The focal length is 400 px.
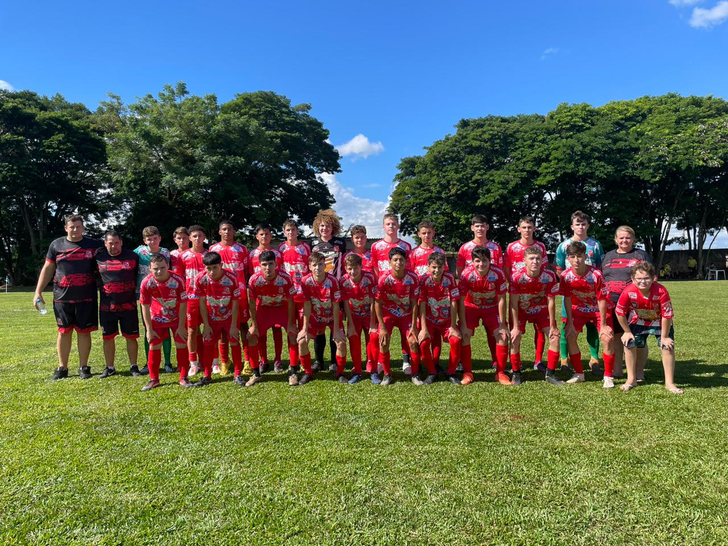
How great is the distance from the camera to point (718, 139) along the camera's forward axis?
2478 cm

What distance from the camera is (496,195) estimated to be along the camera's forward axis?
2706 cm

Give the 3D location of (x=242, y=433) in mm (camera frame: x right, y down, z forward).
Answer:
(-1027, 1354, 3420)

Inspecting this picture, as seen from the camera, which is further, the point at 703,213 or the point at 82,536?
the point at 703,213

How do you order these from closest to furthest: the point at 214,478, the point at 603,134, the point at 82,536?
1. the point at 82,536
2. the point at 214,478
3. the point at 603,134

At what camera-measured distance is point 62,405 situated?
165 inches

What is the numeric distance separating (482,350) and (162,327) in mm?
4917

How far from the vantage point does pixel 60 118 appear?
26.7 metres

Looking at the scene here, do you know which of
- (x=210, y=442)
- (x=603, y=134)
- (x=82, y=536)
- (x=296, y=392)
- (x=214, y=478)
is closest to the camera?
(x=82, y=536)

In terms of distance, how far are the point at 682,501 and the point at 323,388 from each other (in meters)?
3.33

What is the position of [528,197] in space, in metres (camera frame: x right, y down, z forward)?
(11.98, -5.48, 29.42)

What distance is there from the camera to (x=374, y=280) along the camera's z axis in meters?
5.20

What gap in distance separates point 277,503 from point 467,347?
3.16 metres

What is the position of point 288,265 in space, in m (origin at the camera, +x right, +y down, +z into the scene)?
(-1.10, -0.10, 5.86)

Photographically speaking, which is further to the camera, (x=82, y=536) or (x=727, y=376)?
(x=727, y=376)

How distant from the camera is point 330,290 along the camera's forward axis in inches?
203

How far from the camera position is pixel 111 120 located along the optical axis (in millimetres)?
32031

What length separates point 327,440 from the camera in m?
3.24

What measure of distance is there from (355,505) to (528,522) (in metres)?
0.96

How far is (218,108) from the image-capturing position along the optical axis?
26812mm

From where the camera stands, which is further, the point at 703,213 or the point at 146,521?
the point at 703,213

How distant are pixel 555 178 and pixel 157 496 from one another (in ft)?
93.4

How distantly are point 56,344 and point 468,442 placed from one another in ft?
25.9
